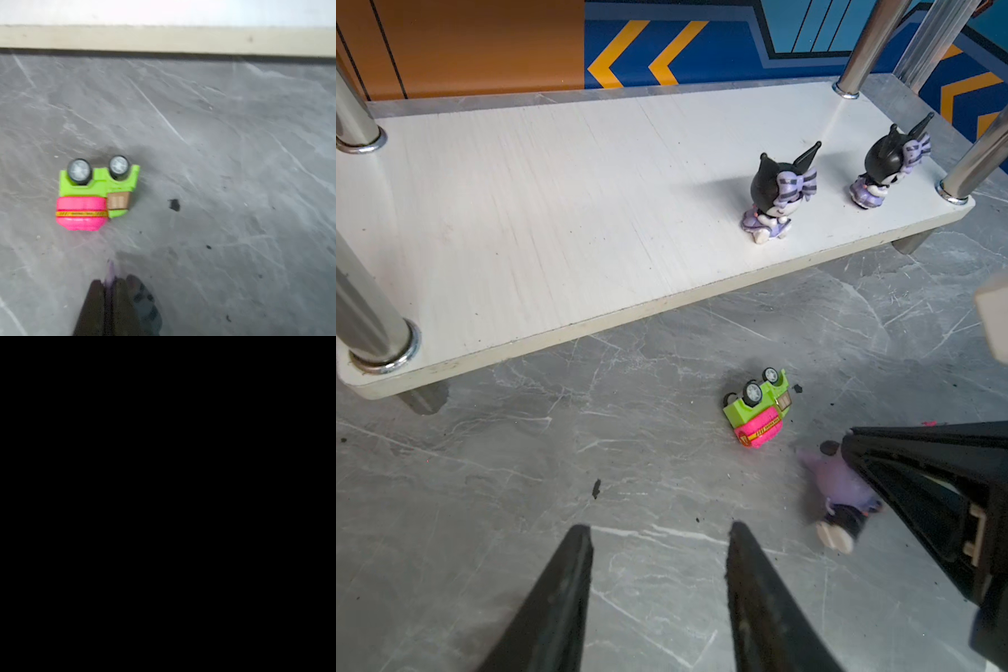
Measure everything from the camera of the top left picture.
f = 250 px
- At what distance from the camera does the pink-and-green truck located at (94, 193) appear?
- 13.5 cm
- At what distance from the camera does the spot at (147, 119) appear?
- 17.8 cm
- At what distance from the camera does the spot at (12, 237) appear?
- 14.3 cm
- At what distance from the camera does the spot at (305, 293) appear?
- 15.3 cm
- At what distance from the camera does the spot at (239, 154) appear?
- 17.6 cm
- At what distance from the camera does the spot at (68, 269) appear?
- 14.2 cm
